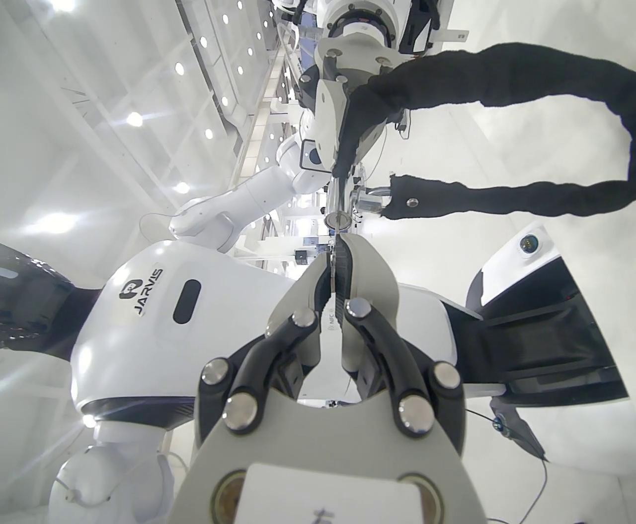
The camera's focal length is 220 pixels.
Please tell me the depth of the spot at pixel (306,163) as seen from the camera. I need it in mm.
Roughly 306 millimetres.
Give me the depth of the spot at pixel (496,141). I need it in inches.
Roughly 13.7 inches.
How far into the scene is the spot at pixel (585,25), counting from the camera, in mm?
Roughly 220 millimetres.
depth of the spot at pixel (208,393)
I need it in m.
Roughly 0.065 metres.
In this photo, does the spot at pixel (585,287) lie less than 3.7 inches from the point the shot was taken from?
No.
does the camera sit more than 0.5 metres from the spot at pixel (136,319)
No.
